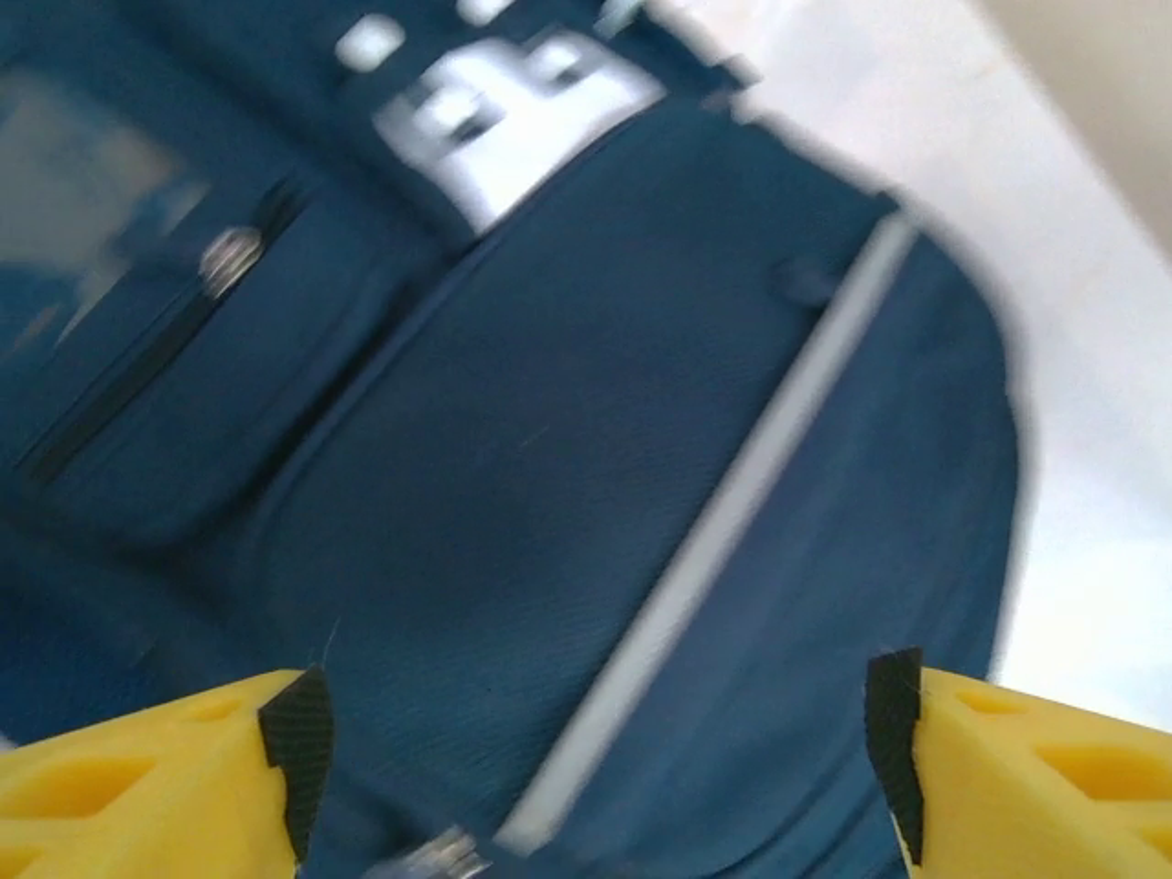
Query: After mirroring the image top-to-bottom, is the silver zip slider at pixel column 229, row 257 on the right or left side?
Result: left
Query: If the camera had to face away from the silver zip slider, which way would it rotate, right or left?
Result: right
